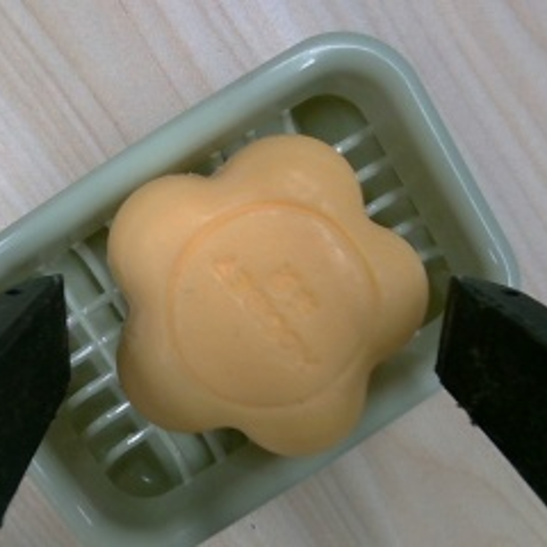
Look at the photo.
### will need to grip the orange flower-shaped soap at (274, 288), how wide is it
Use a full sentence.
To fit around the orange flower-shaped soap at (274, 288), the fingers should spread 48 mm.

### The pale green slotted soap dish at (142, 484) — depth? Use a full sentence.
Relative to the camera, the pale green slotted soap dish at (142, 484) sits at a depth of 131 mm.

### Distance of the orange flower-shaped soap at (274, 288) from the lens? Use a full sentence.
The camera is separated from the orange flower-shaped soap at (274, 288) by 75 mm.

